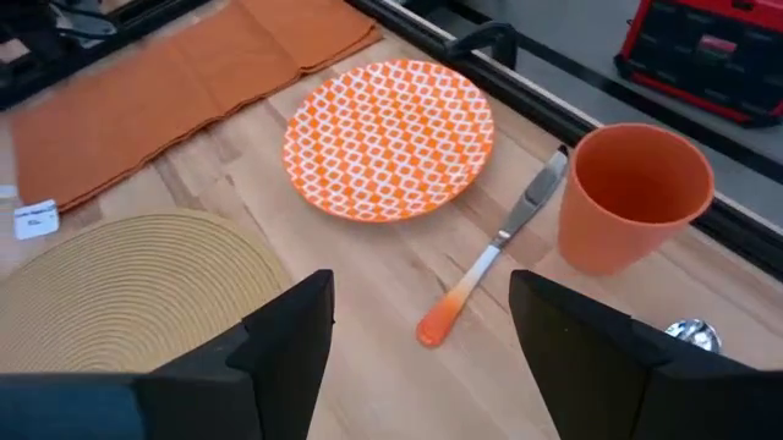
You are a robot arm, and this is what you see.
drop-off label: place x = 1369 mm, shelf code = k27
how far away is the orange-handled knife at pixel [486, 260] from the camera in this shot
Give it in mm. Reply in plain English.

The range from the camera to the orange-handled knife at pixel [486, 260] is 330mm.

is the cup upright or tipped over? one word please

upright

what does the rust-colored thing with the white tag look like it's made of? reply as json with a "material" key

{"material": "fabric"}

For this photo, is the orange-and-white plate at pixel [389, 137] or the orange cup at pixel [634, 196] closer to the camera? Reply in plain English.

Of the orange-and-white plate at pixel [389, 137] and the orange cup at pixel [634, 196], the camera is closer to the orange cup.

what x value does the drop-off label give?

1369 mm

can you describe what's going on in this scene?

a wood-look tabletop has a patterned orange and white plate, a knife, an orange cup, a round tan woven-looking mat and a rust-colored cloth laid out on it. two dark gripper fingers reach in from the bottom, and part of a shiny metal object shows near the right one. there's a red and black item in the background at the top right.

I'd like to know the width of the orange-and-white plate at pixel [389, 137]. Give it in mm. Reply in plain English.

To fit around the orange-and-white plate at pixel [389, 137], the fingers should spread 211mm.

